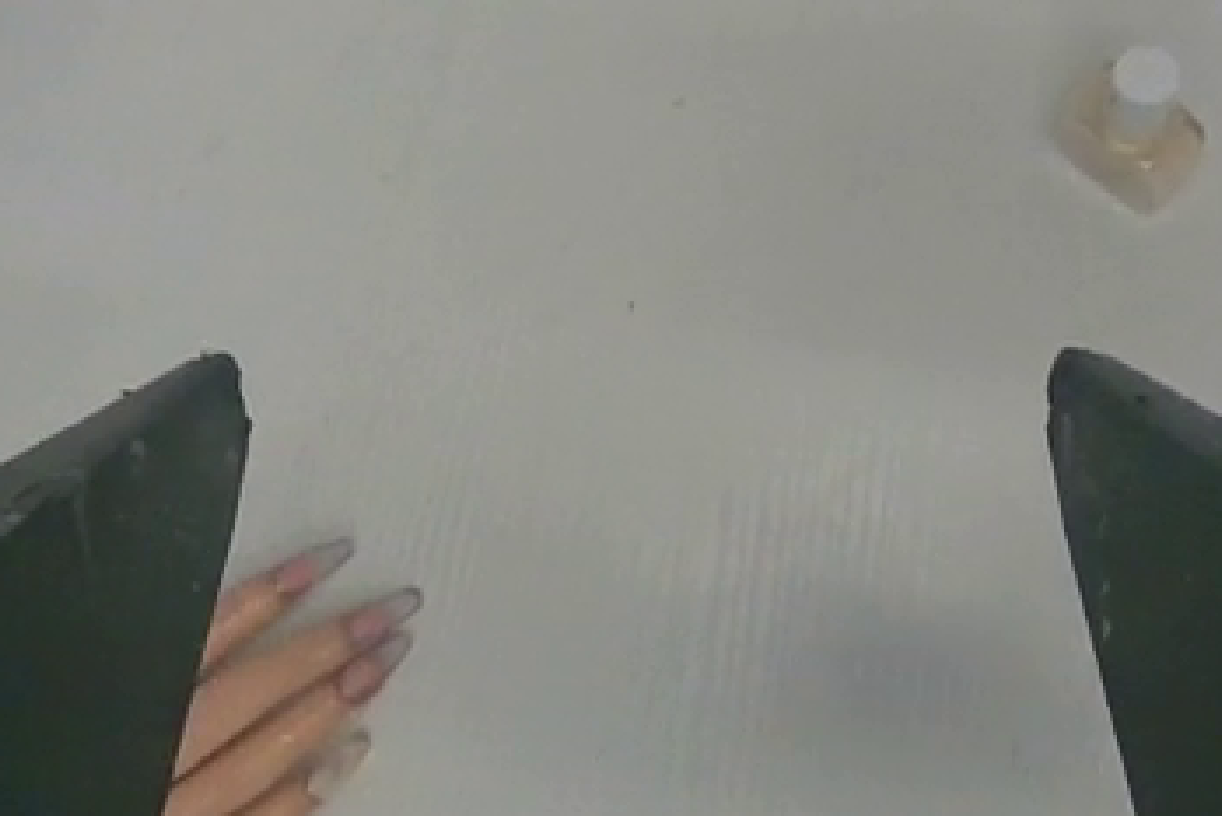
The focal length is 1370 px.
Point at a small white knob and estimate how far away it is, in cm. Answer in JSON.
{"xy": [1150, 82], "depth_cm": 37.2}
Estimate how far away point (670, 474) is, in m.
0.400
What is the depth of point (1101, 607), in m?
0.132
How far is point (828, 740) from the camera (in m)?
0.371
